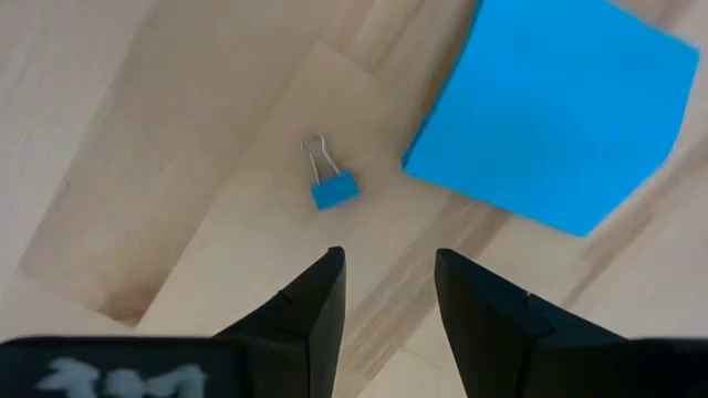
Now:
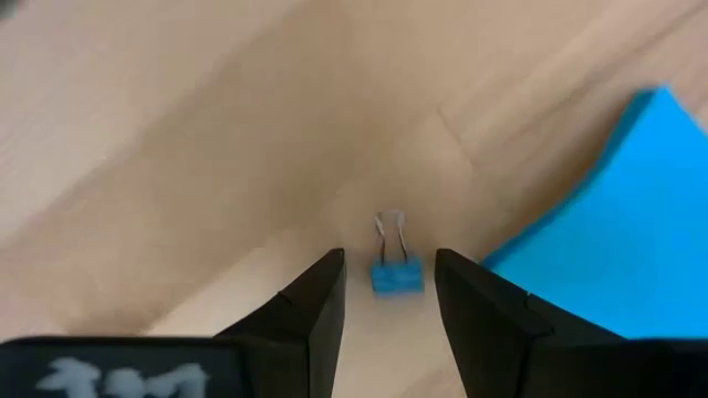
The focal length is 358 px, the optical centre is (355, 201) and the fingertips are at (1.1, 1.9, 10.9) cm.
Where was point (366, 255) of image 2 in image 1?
[303, 180]
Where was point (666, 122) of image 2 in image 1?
out of view
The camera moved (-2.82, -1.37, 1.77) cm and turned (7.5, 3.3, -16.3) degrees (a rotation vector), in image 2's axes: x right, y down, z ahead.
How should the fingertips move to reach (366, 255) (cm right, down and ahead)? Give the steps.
Same point in image 1: (303, 180)
Lens distortion: small
Without the rotation = (303, 180) rotated by (-7.5, -3.3, 16.3) degrees = (284, 210)
Parallax in x = 284 − 366 = -82 px
Pixels from centre = 284 − 355 = -71 px
Depth = (focal length × move right − pixels from centre × move ahead) ÷ parallax = (358 × (-2.82) − (-71) × 1.77) ÷ (-82) = (-1009.56 − (-125.67)) ÷ (-82) = -883.89 ÷ (-82) = 10.8 cm
Right of the camera = (x − centre x) × depth ÷ focal length = (366 − 355) × 10.8 ÷ 358 = 0.3 cm
Down from the camera = (y − centre y) × depth ÷ focal length = (255 − 201) × 10.8 ÷ 358 = 1.6 cm
Offset = (right, down, depth) − fingertips = (0.3, 1.6, 10.8) − (1.1, 1.9, 10.9) = (-0.8, -0.3, -0.1) cm
Between the fingers? yes
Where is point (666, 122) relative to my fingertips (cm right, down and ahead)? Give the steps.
Same point in image 1: out of view, so can't triangulate
Estimated depth ≈ 9.6 cm
Right of the camera = (x − centre x) × depth ÷ focal length = (666 − 355) × 9.6 ÷ 358 = 8.3 cm
Down from the camera = (y − centre y) × depth ÷ focal length = (122 − 201) × 9.6 ÷ 358 = -2.1 cm
Offset = (right, down, depth) − fingertips = (8.3, -2.1, 9.6) − (1.1, 1.9, 10.9) = (7.2, -4.0, -1.3) cm
Between the fingers? no
